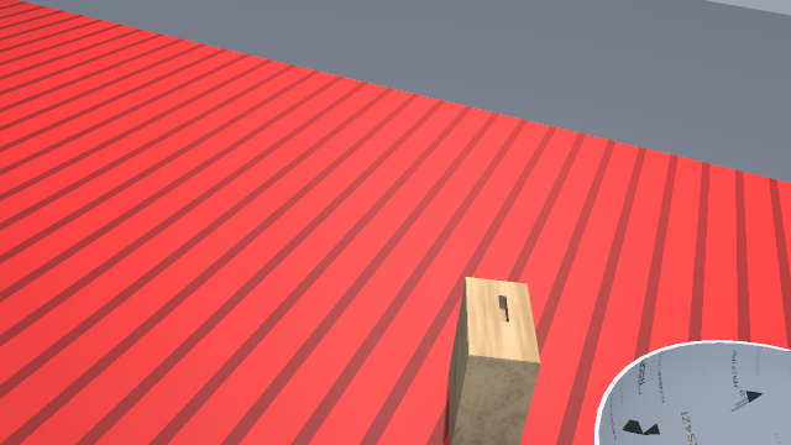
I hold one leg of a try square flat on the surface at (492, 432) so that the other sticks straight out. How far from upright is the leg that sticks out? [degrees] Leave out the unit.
90
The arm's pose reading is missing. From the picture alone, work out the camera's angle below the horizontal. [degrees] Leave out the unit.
31
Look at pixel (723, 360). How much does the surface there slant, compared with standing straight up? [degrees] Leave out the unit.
22
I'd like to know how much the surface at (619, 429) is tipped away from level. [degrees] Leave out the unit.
53
